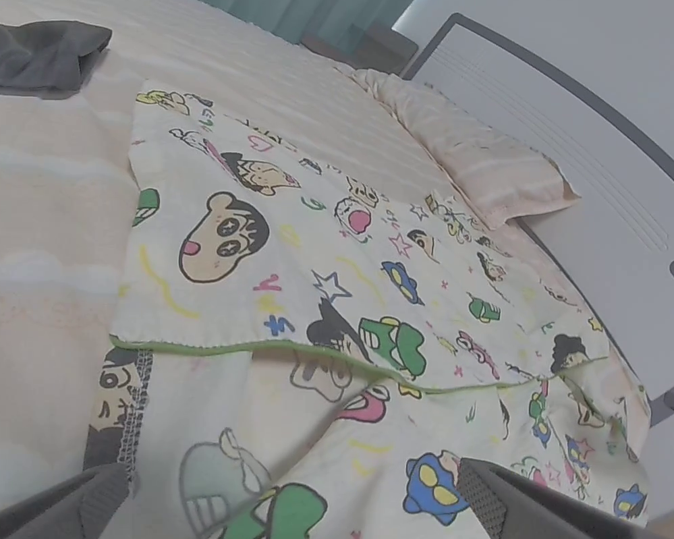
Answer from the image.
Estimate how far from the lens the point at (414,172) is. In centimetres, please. 61.3 cm
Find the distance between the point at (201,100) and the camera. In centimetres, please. 27.1 cm
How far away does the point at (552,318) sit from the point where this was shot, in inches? 15.2 in
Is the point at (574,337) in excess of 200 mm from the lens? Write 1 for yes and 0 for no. 1
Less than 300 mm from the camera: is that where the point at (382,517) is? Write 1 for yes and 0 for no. 1
